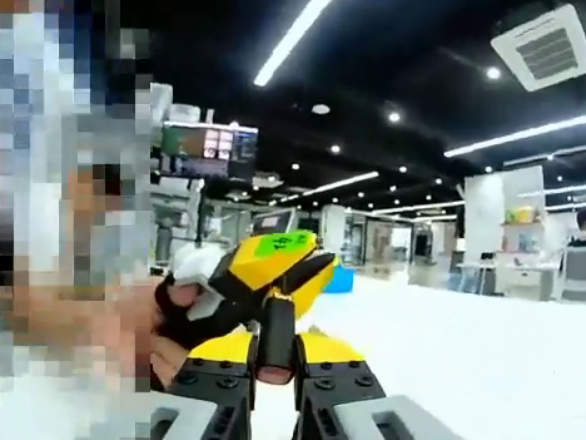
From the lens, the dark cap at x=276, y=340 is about 4.1 inches away.
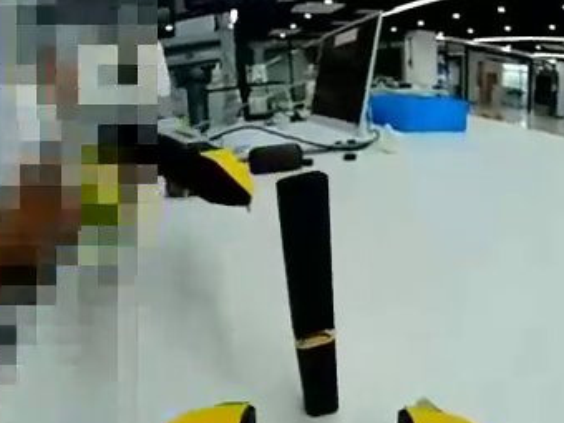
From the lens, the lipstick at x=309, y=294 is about 4.5 inches away.
